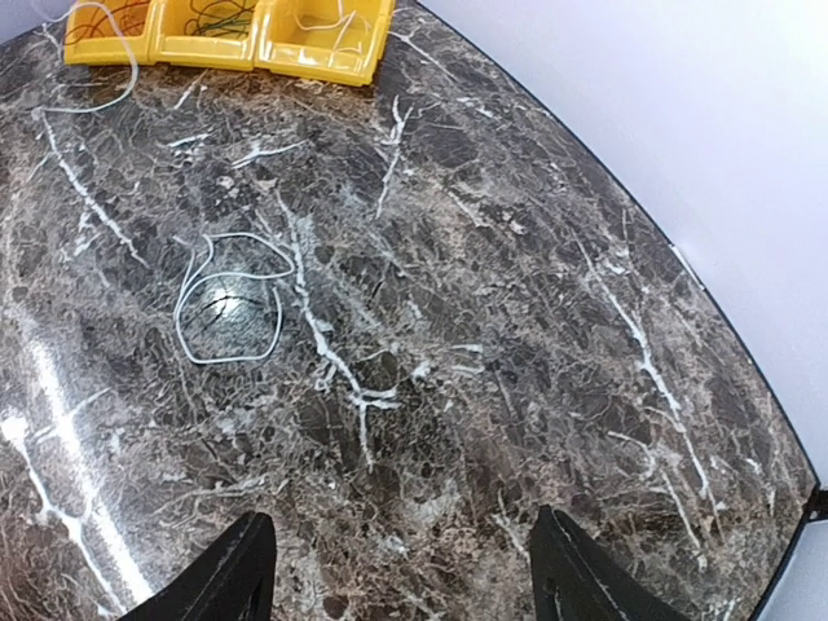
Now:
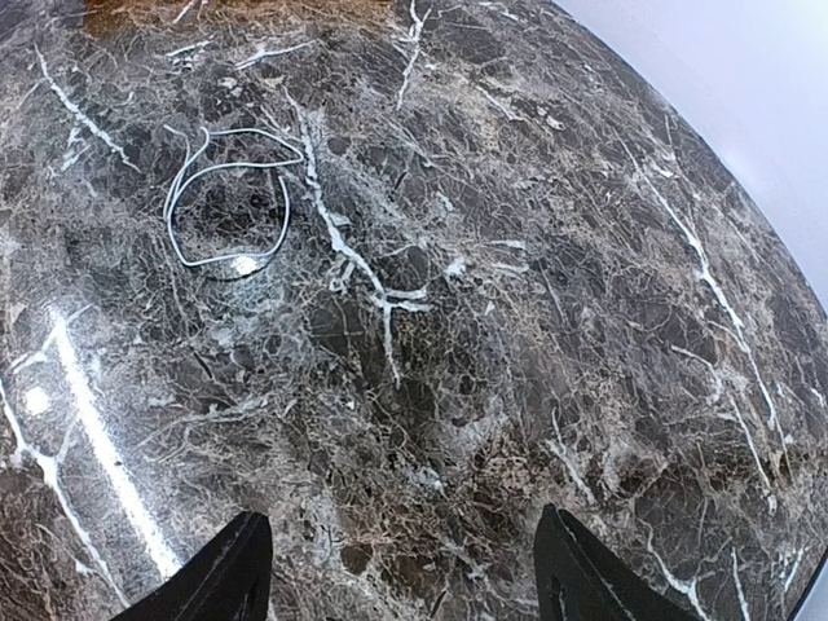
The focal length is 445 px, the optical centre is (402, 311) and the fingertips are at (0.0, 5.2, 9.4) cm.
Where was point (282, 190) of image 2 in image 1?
[274, 296]
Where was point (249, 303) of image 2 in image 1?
[247, 398]
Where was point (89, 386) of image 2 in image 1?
[110, 460]
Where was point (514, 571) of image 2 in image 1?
[464, 619]
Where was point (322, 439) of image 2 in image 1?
[309, 512]
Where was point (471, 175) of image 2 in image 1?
[438, 284]
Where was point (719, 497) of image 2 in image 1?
[649, 558]
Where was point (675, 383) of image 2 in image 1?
[610, 464]
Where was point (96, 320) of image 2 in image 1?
[114, 403]
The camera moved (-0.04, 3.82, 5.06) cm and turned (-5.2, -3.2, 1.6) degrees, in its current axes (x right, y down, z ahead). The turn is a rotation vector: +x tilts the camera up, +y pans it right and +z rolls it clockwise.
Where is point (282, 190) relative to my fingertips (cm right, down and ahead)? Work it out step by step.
In image 1: (274, 296)
Lens distortion: too large to triangulate
Estimated depth ≈ 26.2 cm
Right of the camera ≈ -7.4 cm
Down from the camera ≈ -7.5 cm
Offset = (right, down, depth) - fingertips = (-7.4, -7.5, 26.2) - (0.0, 5.2, 9.4) = (-7.4, -12.7, 16.8) cm
Would the fingertips close on that exact spot? no
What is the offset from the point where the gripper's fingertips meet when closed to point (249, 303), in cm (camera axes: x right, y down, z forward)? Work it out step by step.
In image 1: (247, 398)
Lens distortion: too large to triangulate
Estimated depth ≈ 23.4 cm
Right of the camera ≈ -8.4 cm
Down from the camera ≈ -0.5 cm
Offset = (right, down, depth) - fingertips = (-8.4, -0.5, 23.4) - (0.0, 5.2, 9.4) = (-8.4, -5.7, 14.0) cm
Would the fingertips close on that exact spot? no
